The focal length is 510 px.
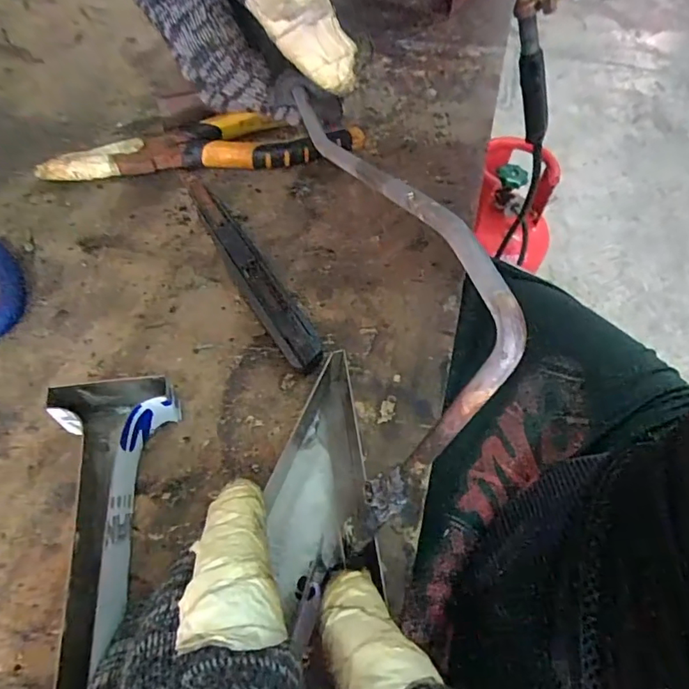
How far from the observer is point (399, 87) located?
1.257 ft

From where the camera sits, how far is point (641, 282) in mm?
1339

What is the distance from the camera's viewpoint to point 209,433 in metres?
0.224

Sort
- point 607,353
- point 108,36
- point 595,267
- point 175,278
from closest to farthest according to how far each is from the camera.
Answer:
point 175,278 < point 108,36 < point 607,353 < point 595,267

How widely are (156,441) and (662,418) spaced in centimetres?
36.6

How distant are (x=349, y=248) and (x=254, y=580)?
19.7 centimetres

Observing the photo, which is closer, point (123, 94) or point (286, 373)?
point (286, 373)

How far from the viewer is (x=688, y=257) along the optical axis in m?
1.397

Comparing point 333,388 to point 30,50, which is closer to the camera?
point 333,388

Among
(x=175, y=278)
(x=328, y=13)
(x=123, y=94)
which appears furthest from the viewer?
(x=123, y=94)

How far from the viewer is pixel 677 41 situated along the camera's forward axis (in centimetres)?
214.0

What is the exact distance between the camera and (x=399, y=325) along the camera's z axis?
0.260 m

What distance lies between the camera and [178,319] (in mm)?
256

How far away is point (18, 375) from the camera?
0.770 feet

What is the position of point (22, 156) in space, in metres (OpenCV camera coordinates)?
(-0.200, -0.117, 0.319)

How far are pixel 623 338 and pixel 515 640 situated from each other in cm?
28.8

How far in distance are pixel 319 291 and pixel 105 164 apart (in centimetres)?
15.5

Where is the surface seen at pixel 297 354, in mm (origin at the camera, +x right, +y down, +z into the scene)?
(-22, 5, 235)

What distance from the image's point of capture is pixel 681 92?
1931 millimetres

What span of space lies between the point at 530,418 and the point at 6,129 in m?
0.434

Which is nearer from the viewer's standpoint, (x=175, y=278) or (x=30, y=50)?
(x=175, y=278)

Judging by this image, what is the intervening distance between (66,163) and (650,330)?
52.08 inches

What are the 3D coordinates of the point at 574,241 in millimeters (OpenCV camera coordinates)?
(626, -279, 1397)
